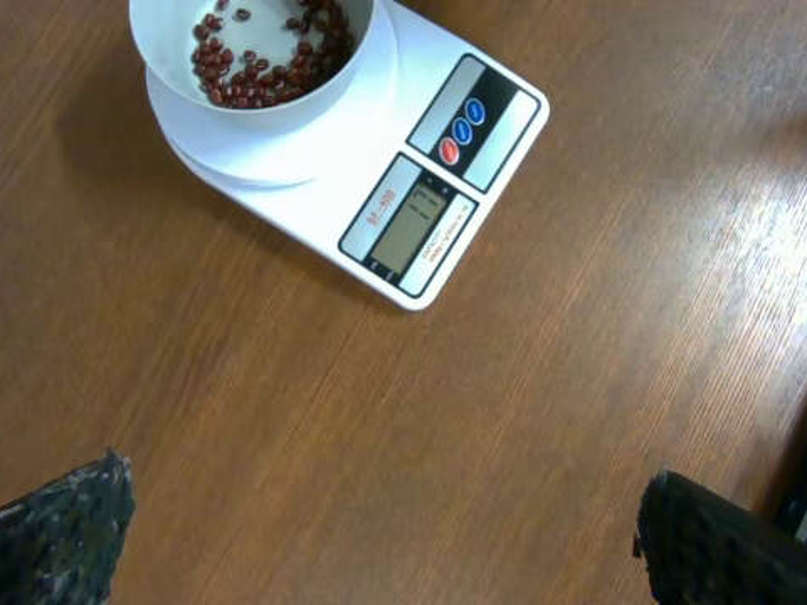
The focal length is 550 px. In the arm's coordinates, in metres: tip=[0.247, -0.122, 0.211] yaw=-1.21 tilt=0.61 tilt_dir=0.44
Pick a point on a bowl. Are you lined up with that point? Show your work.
Bowl: pixel (298, 111)
Spot straight below the gripper: (412, 422)
Gap right in the image ≈ -0.056 m
Gap up in the image ≈ 0.153 m
Image right, in the arm's axes = (cos(yaw), sin(yaw)) = (cos(-1.21), sin(-1.21)) = (0.353, -0.936)
Image up, in the arm's axes = (-sin(yaw), cos(yaw)) = (0.936, 0.353)
Move = gap right × image right + gap up × image up = -0.056 × (0.353, -0.936) + 0.153 × (0.936, 0.353) = (0.123, 0.106) m
Target = tip + move = (0.247, -0.122) + (0.123, 0.106) = (0.370, -0.016) m
Length of the move = √(0.123² + 0.106²) = 0.162 m
Lined up (within 0.02 m)? 0.162 ≥ 0.02, so no
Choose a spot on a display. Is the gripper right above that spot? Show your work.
Display: pixel (414, 220)
Spot straight below the gripper: (412, 422)
Gap right in the image ≈ 0.000 m
Gap up in the image ≈ 0.114 m
Image right, in the arm's axes = (cos(yaw), sin(yaw)) = (cos(-1.21), sin(-1.21)) = (0.353, -0.936)
Image up, in the arm's axes = (-sin(yaw), cos(yaw)) = (0.936, 0.353)
Move = gap right × image right + gap up × image up = 0.000 × (0.353, -0.936) + 0.114 × (0.936, 0.353) = (0.107, 0.040) m
Target = tip + move = (0.247, -0.122) + (0.107, 0.040) = (0.354, -0.082) m
Length of the move = √(0.107² + 0.040²) = 0.114 m
Lined up (within 0.02 m)? 0.114 ≥ 0.02, so no
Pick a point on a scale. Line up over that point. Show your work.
Scale: pixel (380, 184)
Spot straight below the gripper: (412, 422)
Gap right in the image ≈ -0.019 m
Gap up in the image ≈ 0.134 m
Image right, in the arm's axes = (cos(yaw), sin(yaw)) = (cos(-1.21), sin(-1.21)) = (0.353, -0.936)
Image up, in the arm's axes = (-sin(yaw), cos(yaw)) = (0.936, 0.353)
Move = gap right × image right + gap up × image up = -0.019 × (0.353, -0.936) + 0.134 × (0.936, 0.353) = (0.119, 0.065) m
Target = tip + move = (0.247, -0.122) + (0.119, 0.065) = (0.366, -0.057) m
Length of the move = √(0.119² + 0.065²) = 0.136 m
Lined up to begin with (within 0.02 m)? 0.136 ≥ 0.02, so no
